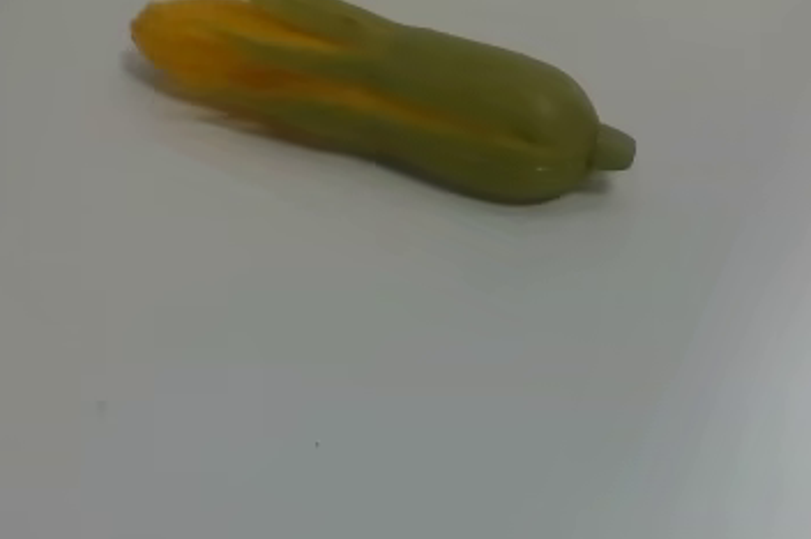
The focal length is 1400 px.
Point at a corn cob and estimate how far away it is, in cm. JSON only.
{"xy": [388, 95], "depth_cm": 51.9}
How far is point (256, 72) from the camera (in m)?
0.530
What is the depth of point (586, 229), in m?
0.517
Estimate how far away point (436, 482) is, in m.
0.438
